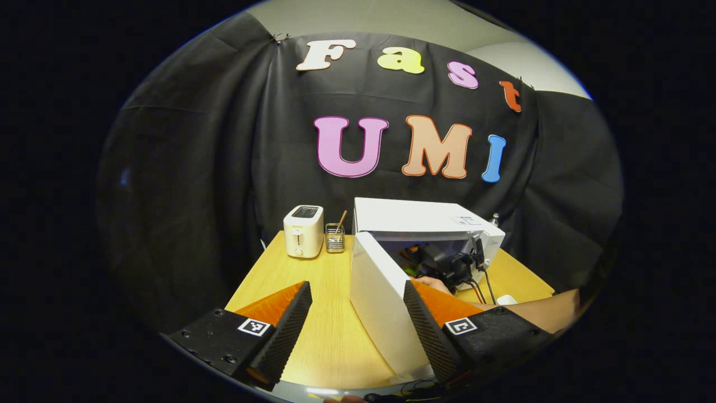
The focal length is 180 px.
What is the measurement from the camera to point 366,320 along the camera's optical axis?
0.30 meters

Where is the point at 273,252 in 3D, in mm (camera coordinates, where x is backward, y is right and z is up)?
(-592, -314, -194)

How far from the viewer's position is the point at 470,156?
2.363 ft

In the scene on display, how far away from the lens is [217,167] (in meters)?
0.51

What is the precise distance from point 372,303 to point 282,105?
0.87 metres

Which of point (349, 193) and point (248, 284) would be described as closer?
point (248, 284)

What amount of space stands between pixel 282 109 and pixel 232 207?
0.53m

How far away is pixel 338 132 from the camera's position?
2.244ft

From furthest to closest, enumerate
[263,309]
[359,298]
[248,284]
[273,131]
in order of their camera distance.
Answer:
[273,131]
[248,284]
[359,298]
[263,309]

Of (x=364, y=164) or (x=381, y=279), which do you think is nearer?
(x=381, y=279)

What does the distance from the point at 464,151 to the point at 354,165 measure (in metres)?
0.53

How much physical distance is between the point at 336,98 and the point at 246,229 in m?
0.78

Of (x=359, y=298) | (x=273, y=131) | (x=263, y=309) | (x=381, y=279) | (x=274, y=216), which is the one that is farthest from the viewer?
(x=274, y=216)

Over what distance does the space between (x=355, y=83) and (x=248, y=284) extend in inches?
37.12

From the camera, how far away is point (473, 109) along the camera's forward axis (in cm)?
63.6

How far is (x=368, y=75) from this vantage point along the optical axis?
0.59 meters

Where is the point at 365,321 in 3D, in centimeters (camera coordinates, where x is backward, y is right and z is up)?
(-30.7, 1.5, -27.8)

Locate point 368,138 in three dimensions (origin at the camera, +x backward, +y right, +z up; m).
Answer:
(-0.689, 0.044, 0.319)

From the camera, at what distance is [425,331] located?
0.252ft

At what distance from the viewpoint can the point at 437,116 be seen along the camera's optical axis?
0.66 meters

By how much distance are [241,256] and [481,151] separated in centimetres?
131.4

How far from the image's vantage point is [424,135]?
0.68 m
